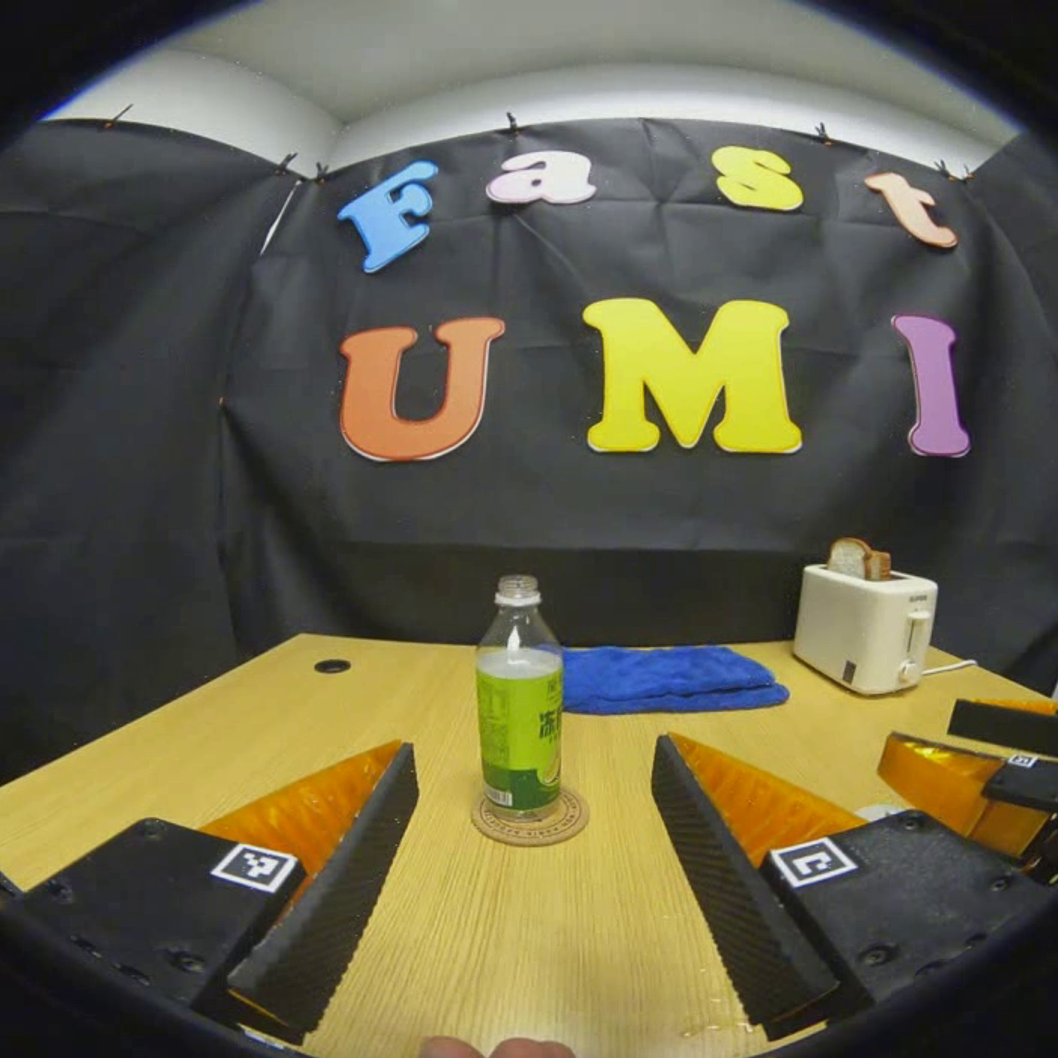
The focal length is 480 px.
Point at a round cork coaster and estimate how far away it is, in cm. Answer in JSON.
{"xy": [525, 833], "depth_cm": 28.3}
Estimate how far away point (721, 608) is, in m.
0.713
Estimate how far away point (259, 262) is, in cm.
77.2
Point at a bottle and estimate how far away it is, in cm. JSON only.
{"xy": [519, 652], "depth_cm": 28.4}
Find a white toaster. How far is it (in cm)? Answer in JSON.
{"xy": [861, 641], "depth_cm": 46.6}
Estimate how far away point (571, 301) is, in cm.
69.5
